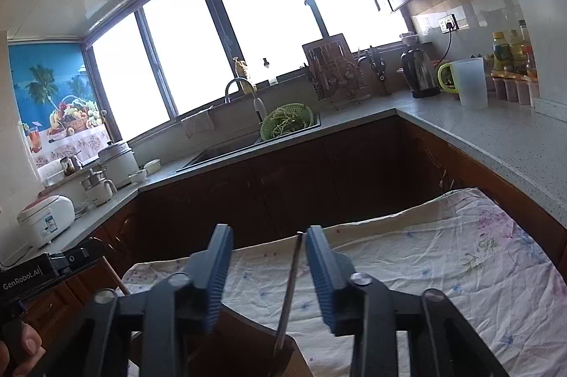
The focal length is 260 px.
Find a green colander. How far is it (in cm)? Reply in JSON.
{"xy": [289, 118], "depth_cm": 137.1}
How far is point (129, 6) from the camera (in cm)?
168.8
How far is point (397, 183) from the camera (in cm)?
108.8
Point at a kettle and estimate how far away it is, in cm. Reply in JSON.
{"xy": [418, 68], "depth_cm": 95.3}
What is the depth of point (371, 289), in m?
0.072
